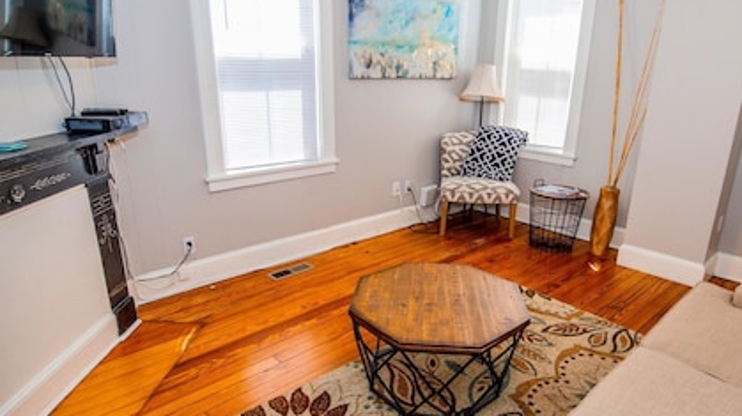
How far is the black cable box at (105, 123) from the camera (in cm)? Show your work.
Edge pixels: (64, 122), (148, 120)
Real size ~ 39.9 cm
Size in the image = sqrt((148 - 64)**2 + (122 - 120)**2) = 84 px
Focal length ~ 480 px
Depth = focal length * real size / size in the image = 480 * 39.9 / 84 = 228.0 cm
